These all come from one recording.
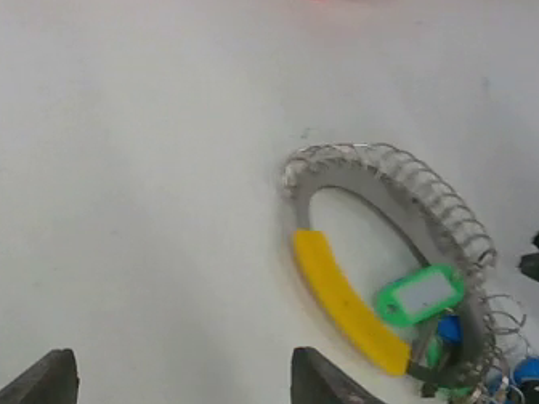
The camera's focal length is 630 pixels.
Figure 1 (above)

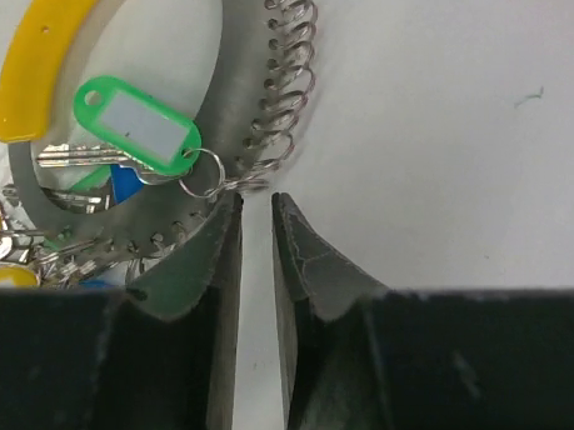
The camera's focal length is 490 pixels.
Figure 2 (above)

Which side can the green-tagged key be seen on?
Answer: Left
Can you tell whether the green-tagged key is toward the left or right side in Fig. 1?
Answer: Right
